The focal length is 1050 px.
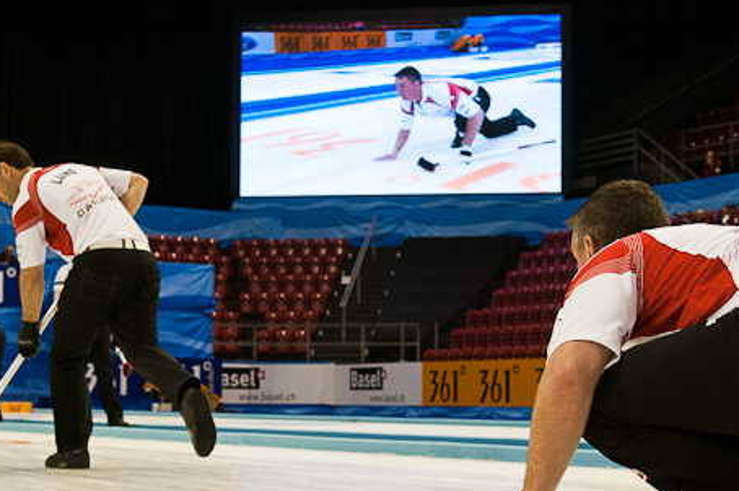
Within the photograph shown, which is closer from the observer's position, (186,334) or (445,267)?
(186,334)

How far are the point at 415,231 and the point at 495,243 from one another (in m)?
1.60

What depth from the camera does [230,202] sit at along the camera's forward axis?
20.9 metres

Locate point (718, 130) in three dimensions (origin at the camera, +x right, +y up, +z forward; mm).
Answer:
(5927, 1937, 18302)

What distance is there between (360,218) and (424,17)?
376 cm

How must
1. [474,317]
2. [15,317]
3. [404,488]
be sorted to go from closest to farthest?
1. [404,488]
2. [15,317]
3. [474,317]

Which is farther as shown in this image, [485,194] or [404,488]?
[485,194]

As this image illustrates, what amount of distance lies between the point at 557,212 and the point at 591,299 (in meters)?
16.5

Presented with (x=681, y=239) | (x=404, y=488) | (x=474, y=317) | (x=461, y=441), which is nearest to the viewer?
(x=681, y=239)

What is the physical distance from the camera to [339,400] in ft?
48.7

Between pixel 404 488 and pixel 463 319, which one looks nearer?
pixel 404 488

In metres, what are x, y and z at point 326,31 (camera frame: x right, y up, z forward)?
(-0.80, 3.93, 19.55)

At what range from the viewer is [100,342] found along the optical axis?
8.67 m

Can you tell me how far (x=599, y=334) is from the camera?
5.53 feet

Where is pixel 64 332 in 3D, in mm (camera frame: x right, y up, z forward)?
(-1219, -347, 4121)

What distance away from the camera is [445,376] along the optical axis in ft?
46.3

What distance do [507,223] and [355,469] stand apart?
14.1 metres

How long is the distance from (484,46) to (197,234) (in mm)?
6169

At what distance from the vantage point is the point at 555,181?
18316 millimetres

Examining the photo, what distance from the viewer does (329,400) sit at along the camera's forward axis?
1485 centimetres

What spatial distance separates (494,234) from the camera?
18365mm

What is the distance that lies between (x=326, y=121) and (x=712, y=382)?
1780 centimetres

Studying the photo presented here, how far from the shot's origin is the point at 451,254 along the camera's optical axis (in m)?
18.2
